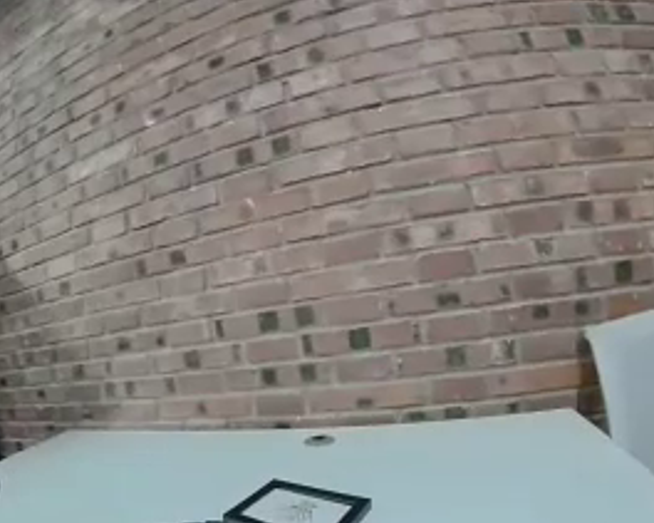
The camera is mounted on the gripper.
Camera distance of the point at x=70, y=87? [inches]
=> About 34.0 in.
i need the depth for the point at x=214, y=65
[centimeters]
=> About 81.0 cm.
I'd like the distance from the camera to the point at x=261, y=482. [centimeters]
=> About 49.4 cm.
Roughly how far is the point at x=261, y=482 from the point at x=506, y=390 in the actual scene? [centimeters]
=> About 49.7 cm.
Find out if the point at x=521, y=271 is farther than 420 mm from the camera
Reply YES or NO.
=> YES.
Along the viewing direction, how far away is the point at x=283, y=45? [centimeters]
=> About 79.3 cm.
